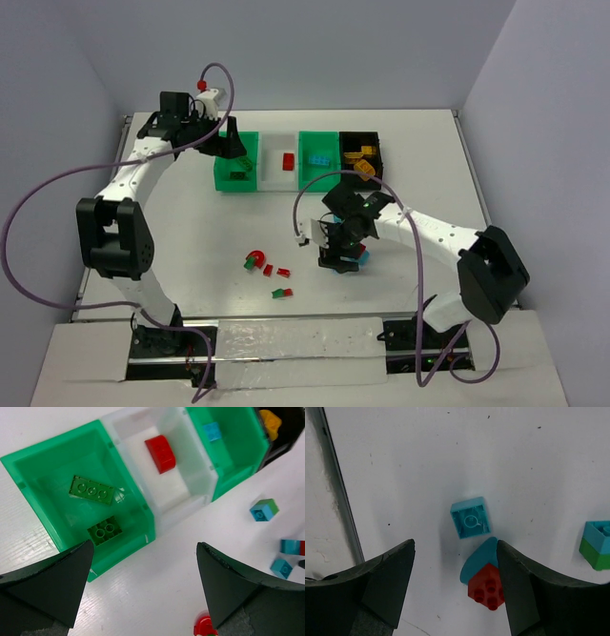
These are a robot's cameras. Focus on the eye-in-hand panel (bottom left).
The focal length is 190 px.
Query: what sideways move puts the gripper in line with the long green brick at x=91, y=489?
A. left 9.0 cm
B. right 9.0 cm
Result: A. left 9.0 cm
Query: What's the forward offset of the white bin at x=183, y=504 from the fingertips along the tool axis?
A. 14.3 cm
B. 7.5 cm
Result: A. 14.3 cm
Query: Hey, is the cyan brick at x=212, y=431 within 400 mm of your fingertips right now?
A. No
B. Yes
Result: B. Yes
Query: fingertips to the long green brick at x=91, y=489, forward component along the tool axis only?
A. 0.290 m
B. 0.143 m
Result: B. 0.143 m
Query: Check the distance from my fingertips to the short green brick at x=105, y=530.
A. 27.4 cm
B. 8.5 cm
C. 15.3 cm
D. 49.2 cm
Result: C. 15.3 cm
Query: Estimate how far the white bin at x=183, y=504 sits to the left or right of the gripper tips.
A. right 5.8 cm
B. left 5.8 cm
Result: A. right 5.8 cm
